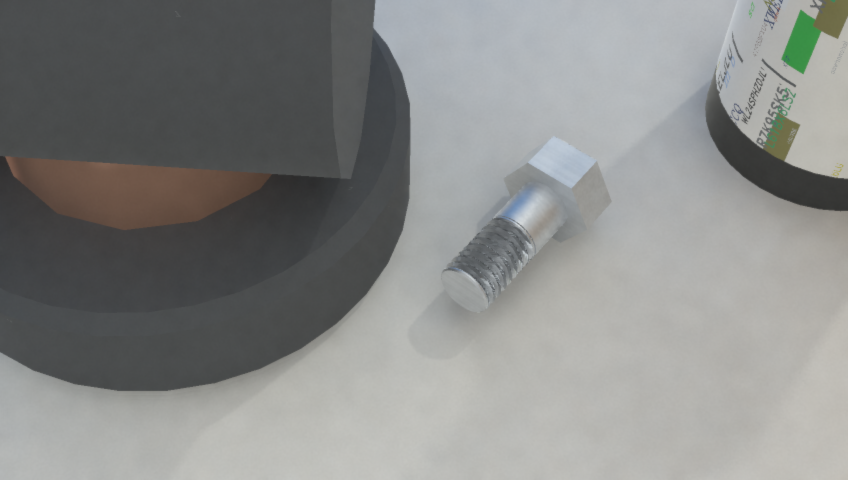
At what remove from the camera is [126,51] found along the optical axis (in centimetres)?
21.2

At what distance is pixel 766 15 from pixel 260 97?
0.495 ft

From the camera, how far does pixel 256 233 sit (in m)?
0.28

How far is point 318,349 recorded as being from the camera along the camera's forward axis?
29.7cm

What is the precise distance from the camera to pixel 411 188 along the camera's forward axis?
330mm

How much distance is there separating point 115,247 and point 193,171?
0.03 m

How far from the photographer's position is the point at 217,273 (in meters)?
0.27

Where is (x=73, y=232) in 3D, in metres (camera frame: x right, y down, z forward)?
(-0.087, -0.002, 0.275)

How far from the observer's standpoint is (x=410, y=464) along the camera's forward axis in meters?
0.28

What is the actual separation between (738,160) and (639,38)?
61 millimetres

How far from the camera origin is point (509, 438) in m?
0.28

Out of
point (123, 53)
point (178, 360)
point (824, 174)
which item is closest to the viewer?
point (123, 53)

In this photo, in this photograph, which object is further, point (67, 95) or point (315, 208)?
point (315, 208)

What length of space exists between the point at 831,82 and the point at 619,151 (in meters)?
0.07

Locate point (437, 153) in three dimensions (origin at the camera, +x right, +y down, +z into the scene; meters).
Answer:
(0.004, -0.026, 0.338)

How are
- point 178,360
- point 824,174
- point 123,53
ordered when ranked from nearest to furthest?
point 123,53 < point 178,360 < point 824,174

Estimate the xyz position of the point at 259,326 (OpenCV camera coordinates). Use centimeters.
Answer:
(-4.1, 2.1, 27.3)

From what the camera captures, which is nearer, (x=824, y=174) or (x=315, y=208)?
(x=315, y=208)

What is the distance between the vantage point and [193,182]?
0.27 meters

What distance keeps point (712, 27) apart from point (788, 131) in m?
0.07

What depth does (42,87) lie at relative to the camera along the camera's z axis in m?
0.22

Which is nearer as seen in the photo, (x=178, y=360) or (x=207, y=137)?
(x=207, y=137)
